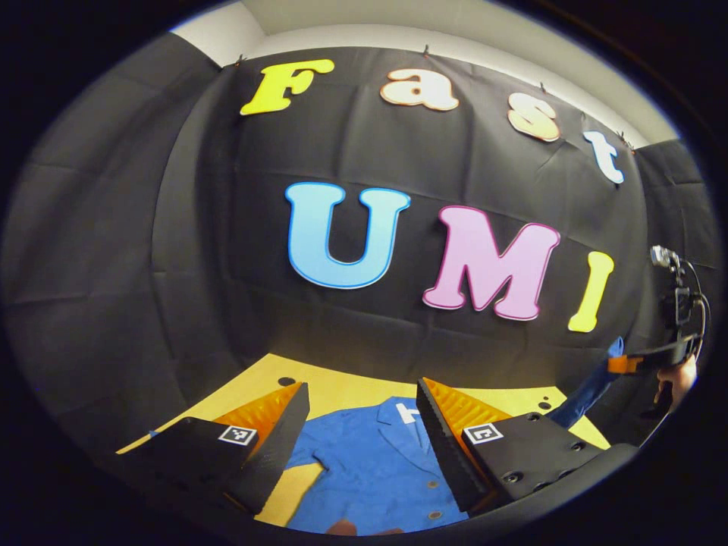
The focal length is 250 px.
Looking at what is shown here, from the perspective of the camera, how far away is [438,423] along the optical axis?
0.09 metres

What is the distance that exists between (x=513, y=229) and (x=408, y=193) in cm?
29.4

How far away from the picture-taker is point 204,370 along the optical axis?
66.1 cm

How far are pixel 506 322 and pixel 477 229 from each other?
12.53 inches

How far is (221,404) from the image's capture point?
424 millimetres

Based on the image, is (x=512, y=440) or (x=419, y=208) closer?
(x=512, y=440)

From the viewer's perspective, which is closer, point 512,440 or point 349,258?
point 512,440

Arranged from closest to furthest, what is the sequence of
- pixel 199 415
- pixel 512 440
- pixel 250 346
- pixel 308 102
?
pixel 512 440, pixel 199 415, pixel 308 102, pixel 250 346

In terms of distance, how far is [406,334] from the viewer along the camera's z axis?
0.65 m

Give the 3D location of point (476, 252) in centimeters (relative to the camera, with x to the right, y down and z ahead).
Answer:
(28.4, -5.9, 56.4)

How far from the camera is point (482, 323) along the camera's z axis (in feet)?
2.03

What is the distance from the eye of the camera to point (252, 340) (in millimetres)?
726

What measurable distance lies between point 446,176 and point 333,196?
0.29 m

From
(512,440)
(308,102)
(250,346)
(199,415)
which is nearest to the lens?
(512,440)

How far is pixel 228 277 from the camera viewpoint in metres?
0.68

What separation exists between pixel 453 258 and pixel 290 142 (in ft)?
1.84

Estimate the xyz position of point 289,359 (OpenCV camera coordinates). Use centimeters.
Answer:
(-24.6, 32.3, 72.5)

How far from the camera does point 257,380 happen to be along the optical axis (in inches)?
22.62

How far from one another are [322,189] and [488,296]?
535 mm

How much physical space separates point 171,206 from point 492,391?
1.25m

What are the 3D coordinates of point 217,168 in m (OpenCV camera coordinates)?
(-0.456, -0.375, 0.593)

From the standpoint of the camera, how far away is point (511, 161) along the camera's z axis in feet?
1.63

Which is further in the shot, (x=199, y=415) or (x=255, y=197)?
(x=255, y=197)
